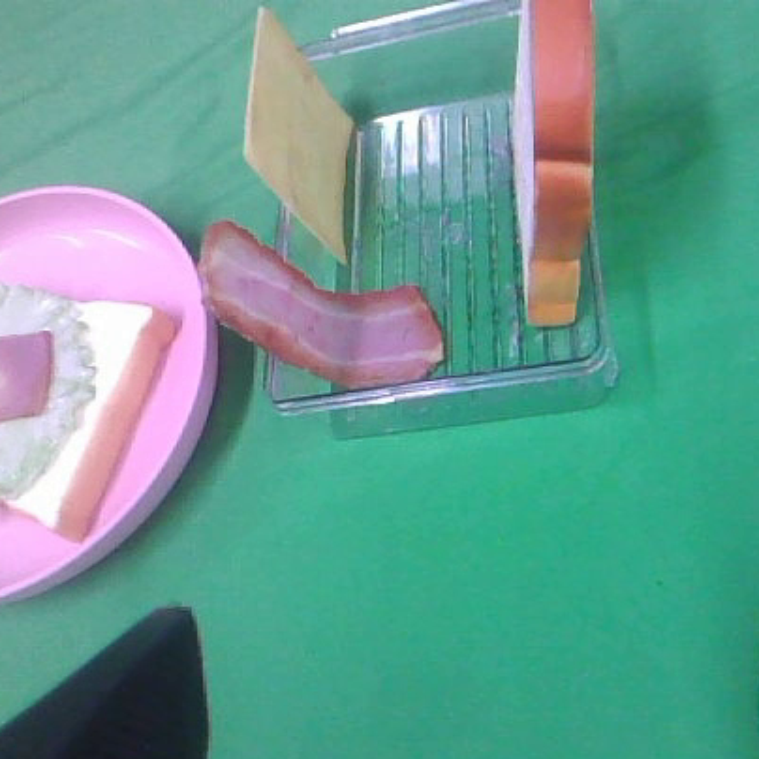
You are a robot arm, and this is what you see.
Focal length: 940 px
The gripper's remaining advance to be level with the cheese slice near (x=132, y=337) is 30.8 cm.
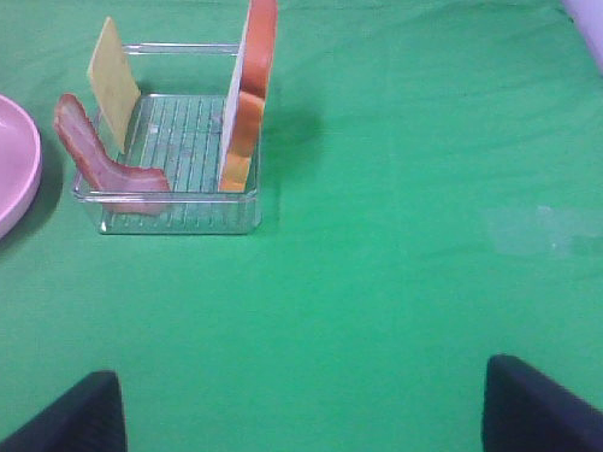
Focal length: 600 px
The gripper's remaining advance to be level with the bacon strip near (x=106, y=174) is 35.7 cm.
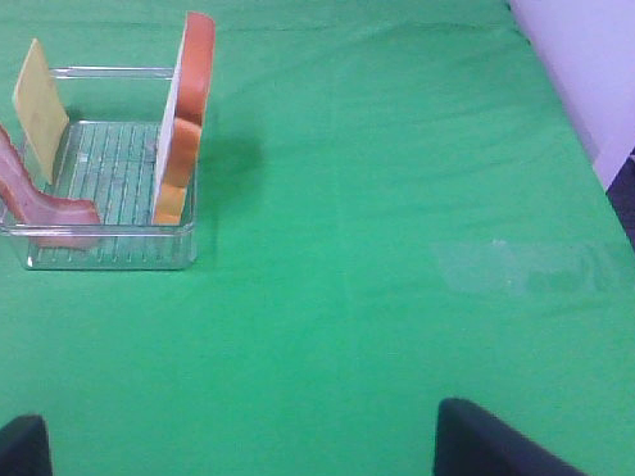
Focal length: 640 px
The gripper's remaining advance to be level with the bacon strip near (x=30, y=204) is 35.6 cm.
